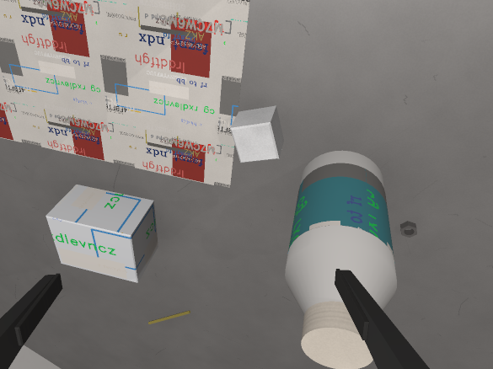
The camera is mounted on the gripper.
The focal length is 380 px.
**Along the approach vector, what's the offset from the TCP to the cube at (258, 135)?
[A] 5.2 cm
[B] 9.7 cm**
[B]

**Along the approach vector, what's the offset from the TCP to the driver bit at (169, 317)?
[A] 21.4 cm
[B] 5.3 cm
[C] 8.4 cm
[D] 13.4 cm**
[A]

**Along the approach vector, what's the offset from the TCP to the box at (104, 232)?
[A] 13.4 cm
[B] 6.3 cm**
[A]

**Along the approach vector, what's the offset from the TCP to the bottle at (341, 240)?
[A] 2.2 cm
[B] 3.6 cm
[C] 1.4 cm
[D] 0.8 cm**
[B]

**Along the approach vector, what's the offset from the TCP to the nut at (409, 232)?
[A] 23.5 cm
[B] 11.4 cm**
[B]

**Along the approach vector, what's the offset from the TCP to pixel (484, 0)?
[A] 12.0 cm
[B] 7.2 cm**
[B]

